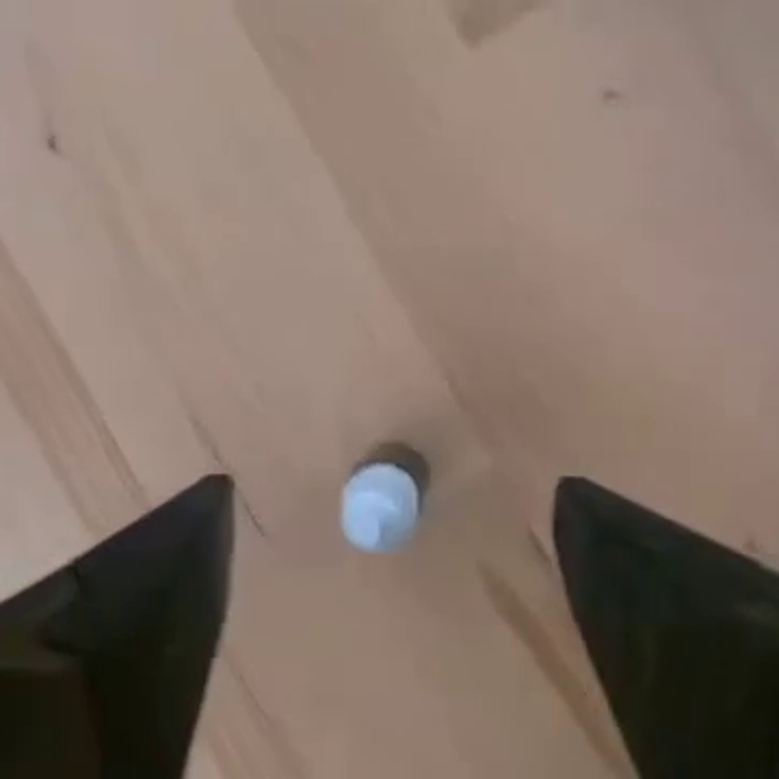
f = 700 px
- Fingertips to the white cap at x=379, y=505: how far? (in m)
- 0.047 m
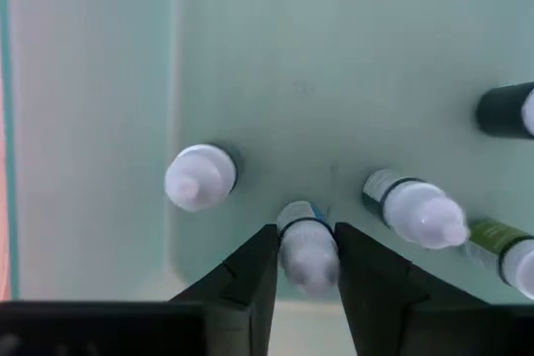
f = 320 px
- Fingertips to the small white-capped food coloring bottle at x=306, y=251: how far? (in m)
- 0.029 m
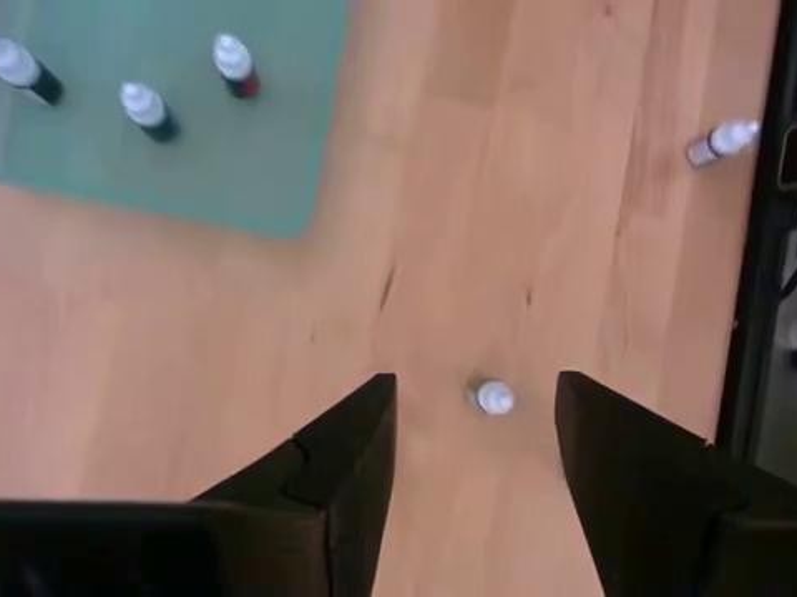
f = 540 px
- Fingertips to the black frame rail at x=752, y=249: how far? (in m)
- 0.345 m
